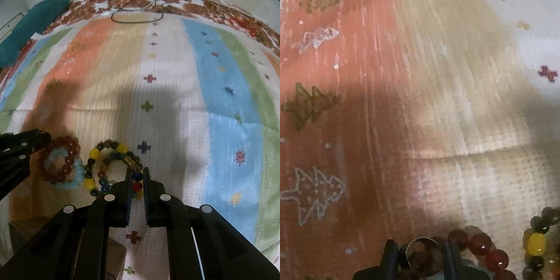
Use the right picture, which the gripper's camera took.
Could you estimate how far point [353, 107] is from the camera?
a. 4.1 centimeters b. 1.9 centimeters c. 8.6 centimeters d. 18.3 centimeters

d

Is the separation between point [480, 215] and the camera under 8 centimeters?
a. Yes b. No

b

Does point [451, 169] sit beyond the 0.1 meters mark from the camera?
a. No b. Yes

b

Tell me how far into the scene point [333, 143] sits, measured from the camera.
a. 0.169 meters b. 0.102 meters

a

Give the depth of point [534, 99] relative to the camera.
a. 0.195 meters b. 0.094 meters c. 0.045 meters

a

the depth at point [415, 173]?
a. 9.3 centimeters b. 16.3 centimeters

b

